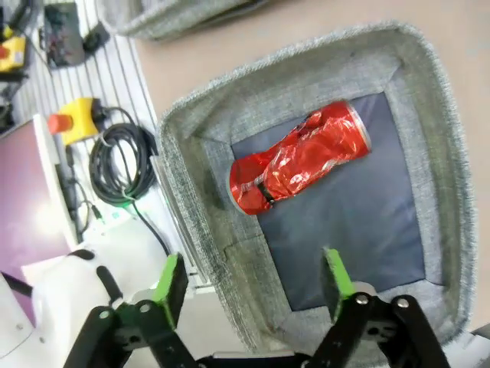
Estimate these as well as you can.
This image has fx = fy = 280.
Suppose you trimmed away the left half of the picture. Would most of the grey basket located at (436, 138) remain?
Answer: Yes
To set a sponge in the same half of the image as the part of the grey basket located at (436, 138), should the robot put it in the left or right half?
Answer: Right
